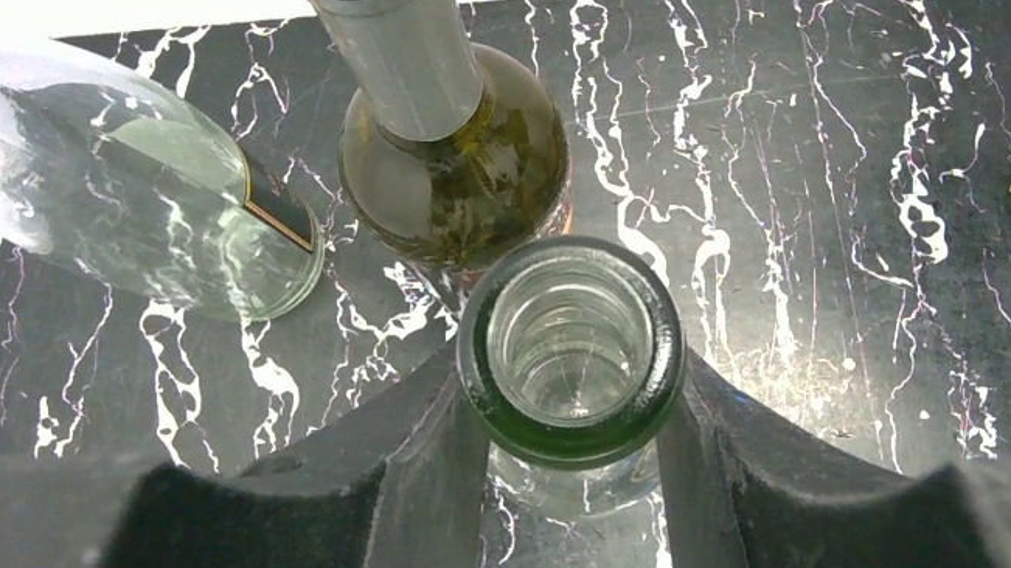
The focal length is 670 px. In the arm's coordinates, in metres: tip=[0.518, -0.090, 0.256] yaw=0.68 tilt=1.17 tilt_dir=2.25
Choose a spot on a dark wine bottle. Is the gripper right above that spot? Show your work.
Dark wine bottle: pixel (455, 138)
Going straight down, the gripper lands at: (572, 342)
Gap right in the picture ≈ -0.031 m
Gap up in the picture ≈ 0.056 m
Picture right, in the arm's axes = (cos(yaw), sin(yaw)) = (cos(0.68), sin(0.68)) = (0.778, 0.629)
Picture up, in the arm's axes = (-sin(yaw), cos(yaw)) = (-0.629, 0.778)
Move = gap right × picture right + gap up × picture up = -0.031 × (0.778, 0.629) + 0.056 × (-0.629, 0.778) = (-0.059, 0.024) m
Target = tip + move = (0.518, -0.090) + (-0.059, 0.024) = (0.459, -0.066) m
Distance to move = √((-0.059)² + 0.024²) = 0.064 m
Lined up (within 0.02 m)? 0.064 ≥ 0.02, so no
